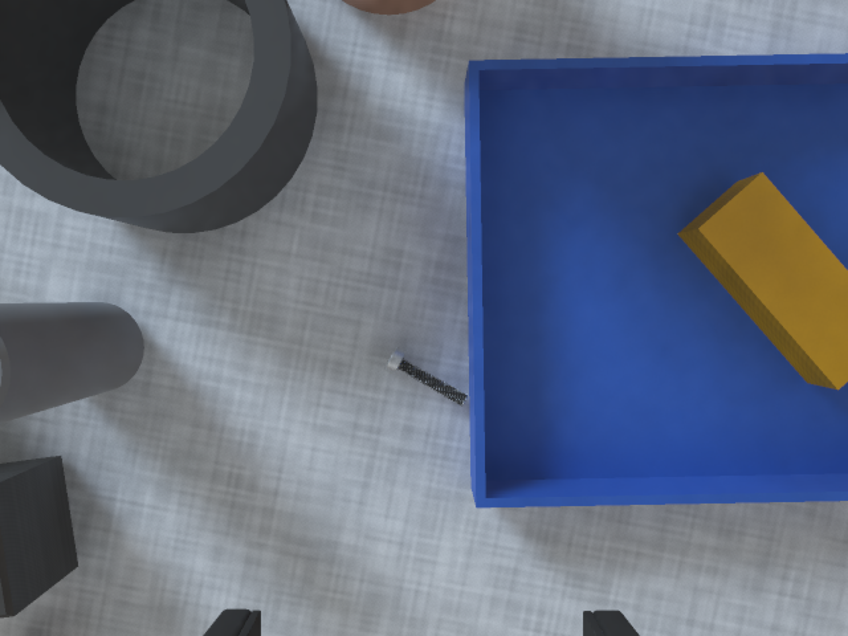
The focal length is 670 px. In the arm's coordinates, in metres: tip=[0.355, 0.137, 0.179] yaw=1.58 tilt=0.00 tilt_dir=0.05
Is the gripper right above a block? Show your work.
Block: at (778, 276)
Spot straight below the gripper: (422, 487)
Gap right in the picture ~ 0.118 m
Gap up in the picture ~ 0.076 m
Picture right, in the arm's axes = (cos(yaw), sin(yaw)) = (cos(1.58), sin(1.58)) = (-0.009, 1.000)
Picture up, in the arm's axes = (-sin(yaw), cos(yaw)) = (-1.000, -0.009)
Move = gap right * picture right + gap up * picture up = 0.118 * (-0.009, 1.000) + 0.076 * (-1.000, -0.009) = (-0.077, 0.117) m
Goal = tip + move = (0.355, 0.137) + (-0.077, 0.117) = (0.278, 0.254) m
Distance to move = sqrt((-0.077)**2 + 0.117**2) = 0.140 m
Lined up (within 0.02 m)? 0.140 >= 0.02, so no
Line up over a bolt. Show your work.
Bolt: at (423, 376)
Spot straight below the gripper: (422, 487)
Gap right in the picture ~ 0.000 m
Gap up in the picture ~ 0.041 m
Picture right, in the arm's axes = (cos(yaw), sin(yaw)) = (cos(1.58), sin(1.58)) = (-0.009, 1.000)
Picture up, in the arm's axes = (-sin(yaw), cos(yaw)) = (-1.000, -0.009)
Move = gap right * picture right + gap up * picture up = 0.000 * (-0.009, 1.000) + 0.041 * (-1.000, -0.009) = (-0.041, 0.000) m
Goal = tip + move = (0.355, 0.137) + (-0.041, 0.000) = (0.314, 0.137) m
Distance to move = sqrt((-0.041)**2 + 0.000**2) = 0.041 m
Lined up before the move (within 0.02 m)? 0.041 >= 0.02, so no
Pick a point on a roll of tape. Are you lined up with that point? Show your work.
Roll of tape: at (184, 194)
Spot straight below the gripper: (422, 487)
Gap right in the picture ~ -0.068 m
Gap up in the picture ~ 0.099 m
Picture right, in the arm's axes = (cos(yaw), sin(yaw)) = (cos(1.58), sin(1.58)) = (-0.009, 1.000)
Picture up, in the arm's axes = (-sin(yaw), cos(yaw)) = (-1.000, -0.009)
Move = gap right * picture right + gap up * picture up = -0.068 * (-0.009, 1.000) + 0.099 * (-1.000, -0.009) = (-0.098, -0.069) m
Goal = tip + move = (0.355, 0.137) + (-0.098, -0.069) = (0.257, 0.068) m
Distance to move = sqrt((-0.098)**2 + (-0.069)**2) = 0.120 m
Lined up (within 0.02 m)? 0.120 >= 0.02, so no
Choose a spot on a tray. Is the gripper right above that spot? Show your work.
Tray: at (624, 293)
Spot straight below the gripper: (422, 487)
Gap right in the picture ~ 0.073 m
Gap up in the picture ~ 0.070 m
Picture right, in the arm's axes = (cos(yaw), sin(yaw)) = (cos(1.58), sin(1.58)) = (-0.009, 1.000)
Picture up, in the arm's axes = (-sin(yaw), cos(yaw)) = (-1.000, -0.009)
Move = gap right * picture right + gap up * picture up = 0.073 * (-0.009, 1.000) + 0.070 * (-1.000, -0.009) = (-0.071, 0.072) m
Goal = tip + move = (0.355, 0.137) + (-0.071, 0.072) = (0.284, 0.209) m
Distance to move = sqrt((-0.071)**2 + 0.072**2) = 0.101 m
Lined up (within 0.02 m)? 0.101 >= 0.02, so no
